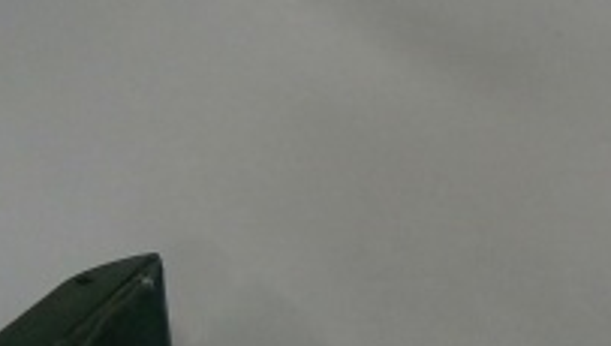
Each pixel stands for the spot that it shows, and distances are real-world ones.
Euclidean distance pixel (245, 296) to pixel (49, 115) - 5.8 centimeters
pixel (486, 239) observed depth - 11.4 centimeters
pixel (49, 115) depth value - 14.3 centimeters
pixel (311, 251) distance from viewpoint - 11.8 centimeters
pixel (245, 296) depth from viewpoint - 11.6 centimeters
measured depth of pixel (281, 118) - 13.4 centimeters
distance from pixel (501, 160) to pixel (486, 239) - 1.7 centimeters
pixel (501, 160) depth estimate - 12.2 centimeters
